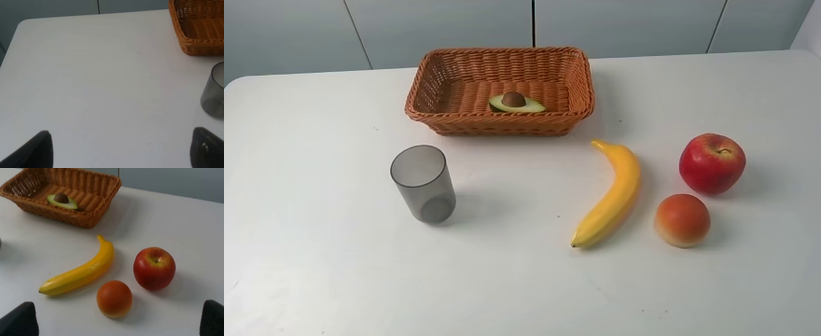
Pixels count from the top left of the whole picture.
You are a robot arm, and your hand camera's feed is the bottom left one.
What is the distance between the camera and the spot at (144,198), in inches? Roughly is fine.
25
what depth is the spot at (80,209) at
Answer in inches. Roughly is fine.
23
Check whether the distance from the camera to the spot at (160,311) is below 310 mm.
nope
